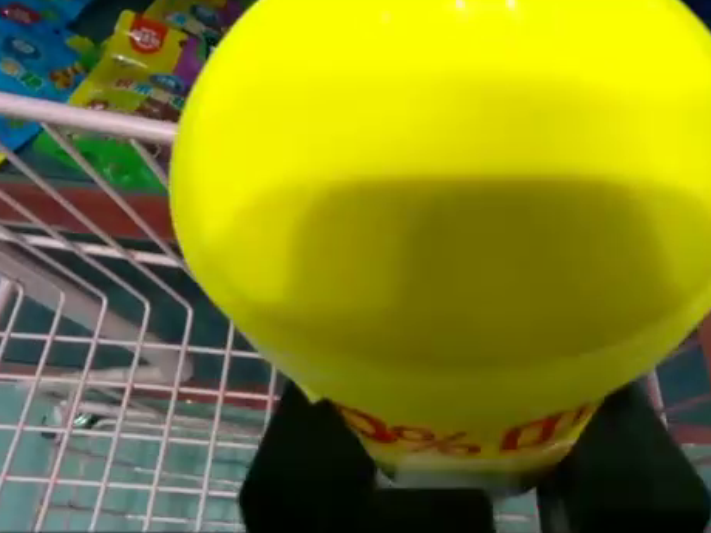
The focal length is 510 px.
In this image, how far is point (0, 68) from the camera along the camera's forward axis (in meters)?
0.413

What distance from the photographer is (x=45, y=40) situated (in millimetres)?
440

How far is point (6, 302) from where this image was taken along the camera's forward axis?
1.020 feet

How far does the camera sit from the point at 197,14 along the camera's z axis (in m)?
0.472

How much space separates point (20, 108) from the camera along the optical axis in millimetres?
149

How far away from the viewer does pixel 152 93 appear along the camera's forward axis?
422 millimetres

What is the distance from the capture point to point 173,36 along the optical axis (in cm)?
45.0
